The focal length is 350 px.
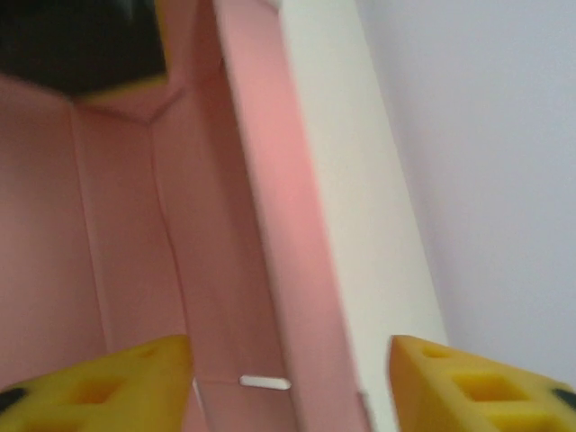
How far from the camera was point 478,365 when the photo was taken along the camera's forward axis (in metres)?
0.073

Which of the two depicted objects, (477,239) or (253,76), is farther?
(477,239)

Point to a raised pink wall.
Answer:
(262, 180)

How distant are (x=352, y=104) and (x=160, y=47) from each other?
343 millimetres

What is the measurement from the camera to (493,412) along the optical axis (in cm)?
5.8

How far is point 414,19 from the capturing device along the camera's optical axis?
496 millimetres

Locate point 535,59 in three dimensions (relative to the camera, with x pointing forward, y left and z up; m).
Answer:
(0.438, -0.310, 0.196)

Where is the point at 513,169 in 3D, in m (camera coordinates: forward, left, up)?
(0.492, -0.316, 0.065)

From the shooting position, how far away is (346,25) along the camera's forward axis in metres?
0.453

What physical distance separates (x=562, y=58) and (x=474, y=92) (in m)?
0.099

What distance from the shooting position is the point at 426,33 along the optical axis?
0.494 metres

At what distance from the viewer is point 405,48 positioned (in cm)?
51.4

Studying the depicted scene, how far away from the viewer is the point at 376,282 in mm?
408

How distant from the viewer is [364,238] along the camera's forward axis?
0.400 metres

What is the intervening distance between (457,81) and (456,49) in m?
0.043

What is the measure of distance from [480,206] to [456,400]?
0.542m

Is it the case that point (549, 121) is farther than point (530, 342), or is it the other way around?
point (530, 342)

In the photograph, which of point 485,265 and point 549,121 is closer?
point 549,121
